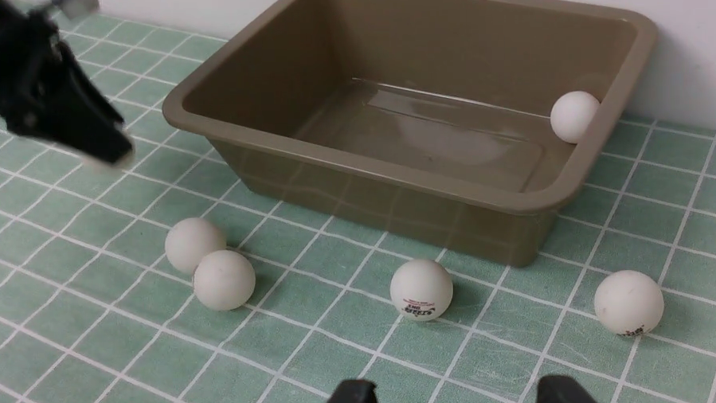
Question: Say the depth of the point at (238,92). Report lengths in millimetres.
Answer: Close to 583 mm.

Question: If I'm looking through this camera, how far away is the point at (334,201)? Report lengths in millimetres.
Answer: Around 527 mm.

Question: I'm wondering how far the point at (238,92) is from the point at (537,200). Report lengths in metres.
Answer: roughly 0.278 m

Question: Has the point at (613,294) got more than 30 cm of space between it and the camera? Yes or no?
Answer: Yes

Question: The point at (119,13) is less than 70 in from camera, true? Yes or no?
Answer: Yes

